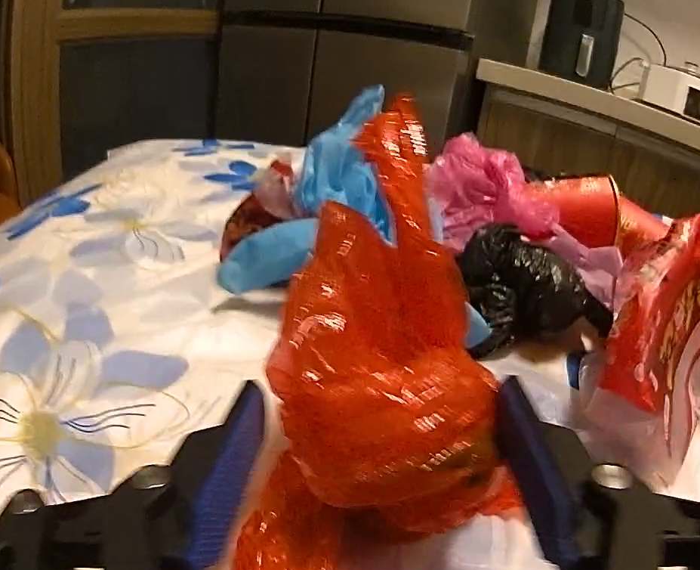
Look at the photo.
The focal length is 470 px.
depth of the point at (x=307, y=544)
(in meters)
0.117 m or so.
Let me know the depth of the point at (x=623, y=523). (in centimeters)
Depth: 5.8 cm.
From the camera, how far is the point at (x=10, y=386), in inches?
Close to 6.0 in.
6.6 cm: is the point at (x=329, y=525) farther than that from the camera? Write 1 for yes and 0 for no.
1
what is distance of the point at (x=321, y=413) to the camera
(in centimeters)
Looks like 9.9 cm.
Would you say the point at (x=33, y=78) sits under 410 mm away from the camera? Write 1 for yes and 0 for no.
0
